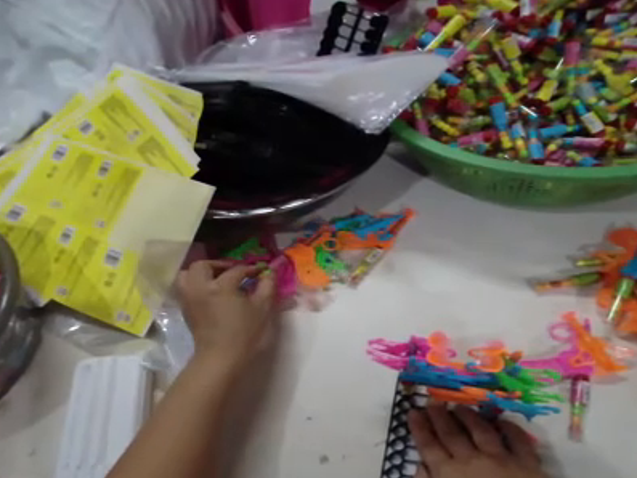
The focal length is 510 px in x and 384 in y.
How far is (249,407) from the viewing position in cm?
42.7

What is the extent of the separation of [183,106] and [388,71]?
0.210m

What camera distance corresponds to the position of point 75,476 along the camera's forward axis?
37.0cm

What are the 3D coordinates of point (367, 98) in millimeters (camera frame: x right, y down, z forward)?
(38, -144, 417)

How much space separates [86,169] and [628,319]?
55.7cm

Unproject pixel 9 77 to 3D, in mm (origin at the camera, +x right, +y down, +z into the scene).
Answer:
(-379, -260, 635)

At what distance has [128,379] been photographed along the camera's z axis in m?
0.427

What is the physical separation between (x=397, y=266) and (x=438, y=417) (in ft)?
0.633

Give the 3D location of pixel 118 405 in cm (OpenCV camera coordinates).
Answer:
(-17.0, 18.8, 41.0)

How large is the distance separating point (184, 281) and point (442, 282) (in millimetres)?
244

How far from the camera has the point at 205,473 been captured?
0.323 m

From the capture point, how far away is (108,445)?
386 mm

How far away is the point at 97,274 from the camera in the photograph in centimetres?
49.4

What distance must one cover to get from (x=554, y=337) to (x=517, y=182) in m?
0.181

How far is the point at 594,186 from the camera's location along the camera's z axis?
17.45 inches

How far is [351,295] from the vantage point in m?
0.496

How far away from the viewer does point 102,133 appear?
21.62 inches

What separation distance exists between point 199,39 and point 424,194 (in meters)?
0.426
